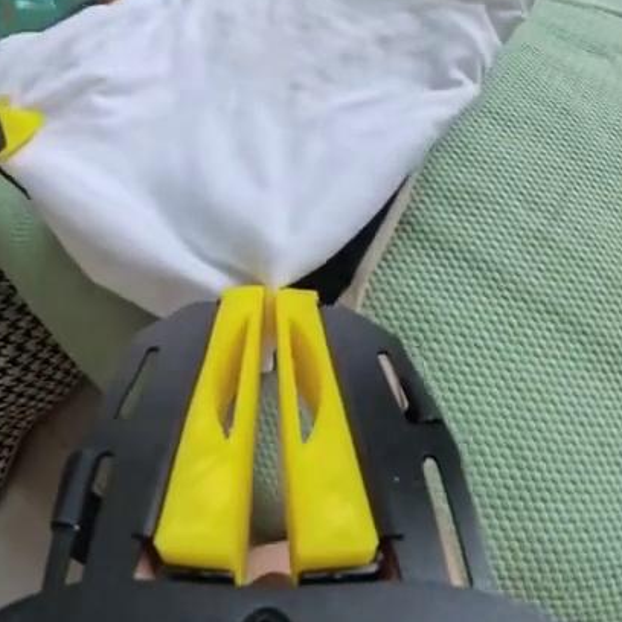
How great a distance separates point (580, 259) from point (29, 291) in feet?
1.477

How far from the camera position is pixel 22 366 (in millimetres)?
552

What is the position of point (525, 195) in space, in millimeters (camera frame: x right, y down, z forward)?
(150, -79, 271)

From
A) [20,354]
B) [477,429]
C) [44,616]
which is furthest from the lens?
[20,354]

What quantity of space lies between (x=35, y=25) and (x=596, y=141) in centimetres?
56.2

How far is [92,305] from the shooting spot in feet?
1.018

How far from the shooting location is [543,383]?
227 millimetres

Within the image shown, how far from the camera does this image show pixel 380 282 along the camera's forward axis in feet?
0.868

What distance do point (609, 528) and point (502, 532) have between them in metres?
0.066

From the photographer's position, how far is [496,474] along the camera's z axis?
21.0 cm

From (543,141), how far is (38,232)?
433 mm

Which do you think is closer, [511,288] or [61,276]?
[511,288]

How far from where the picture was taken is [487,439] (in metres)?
0.218

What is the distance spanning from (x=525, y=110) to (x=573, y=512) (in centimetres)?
28.8

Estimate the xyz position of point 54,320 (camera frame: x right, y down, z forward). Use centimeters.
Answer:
(-22.6, 0.9, 33.2)

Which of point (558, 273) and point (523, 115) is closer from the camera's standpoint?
point (558, 273)

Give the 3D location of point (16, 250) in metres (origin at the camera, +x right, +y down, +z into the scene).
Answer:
(-0.283, -0.058, 0.346)

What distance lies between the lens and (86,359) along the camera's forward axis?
32.0cm

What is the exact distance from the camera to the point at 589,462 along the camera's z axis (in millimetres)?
205

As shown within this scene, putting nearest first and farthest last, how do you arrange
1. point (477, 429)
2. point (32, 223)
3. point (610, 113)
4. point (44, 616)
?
point (44, 616)
point (477, 429)
point (610, 113)
point (32, 223)

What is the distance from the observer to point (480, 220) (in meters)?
0.269

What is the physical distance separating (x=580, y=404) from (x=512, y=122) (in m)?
0.212
